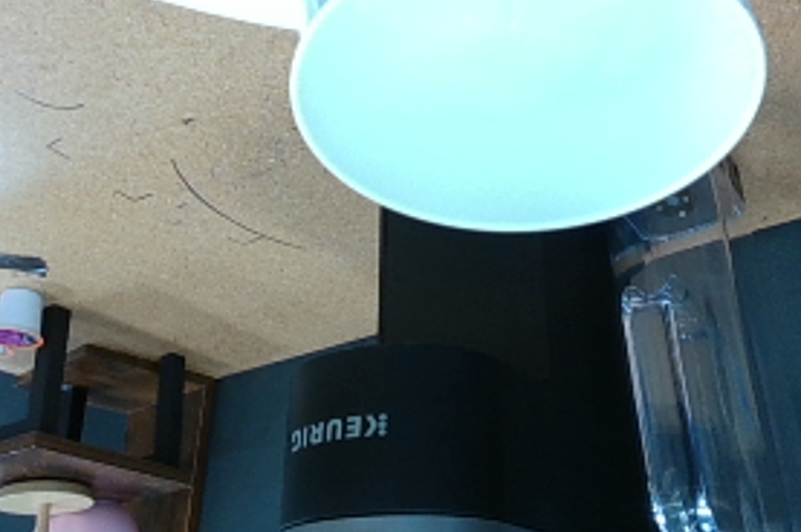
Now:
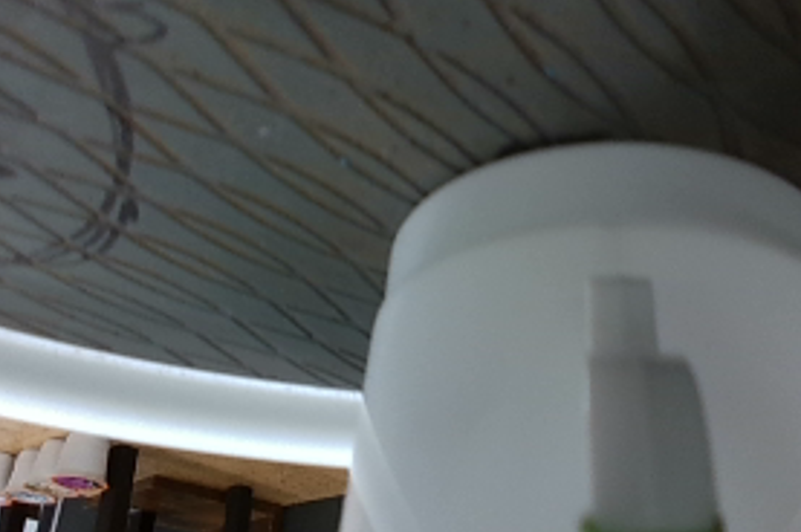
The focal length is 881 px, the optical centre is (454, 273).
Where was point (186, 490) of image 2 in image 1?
[119, 359]
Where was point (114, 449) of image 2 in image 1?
[47, 310]
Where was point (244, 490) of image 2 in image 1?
[177, 359]
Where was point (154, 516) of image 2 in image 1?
[86, 392]
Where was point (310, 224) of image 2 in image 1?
out of view
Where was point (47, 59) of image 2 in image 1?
out of view
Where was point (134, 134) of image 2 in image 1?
out of view
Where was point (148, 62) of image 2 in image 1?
out of view
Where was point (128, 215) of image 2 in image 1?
out of view
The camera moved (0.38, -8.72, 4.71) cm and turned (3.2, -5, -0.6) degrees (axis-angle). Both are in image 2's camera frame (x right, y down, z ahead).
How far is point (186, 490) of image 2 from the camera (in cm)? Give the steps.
In image 1: (119, 359)
Lens distortion: small
Corrected for the turn = (119, 359) rotated by (-3.2, 5, 0.6) degrees = (201, 403)
Shift in y = 403 - 490 = -87 px
Pixels from centre = 403 - 273 = 130 px
Depth = (focal length * move down - pixels from centre * move ahead) / shift = (881 * (-8.72) - 130 * 4.71) / (-87) = (-7682.32 - 612.3) / (-87) = -8294.62 / (-87) = 95.3 cm
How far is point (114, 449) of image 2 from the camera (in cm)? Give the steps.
In image 1: (47, 310)
Lens distortion: small
Corrected for the turn = (47, 310) rotated by (-3.2, 5, 0.6) degrees = (135, 354)
Shift in y = 354 - 449 = -95 px
Pixels from centre = 354 - 273 = 81 px
Depth = (focal length * move down - pixels from centre * move ahead) / shift = (881 * (-8.72) - 81 * 4.71) / (-95) = (-7682.32 - 381.51) / (-95) = -8063.83 / (-95) = 84.9 cm
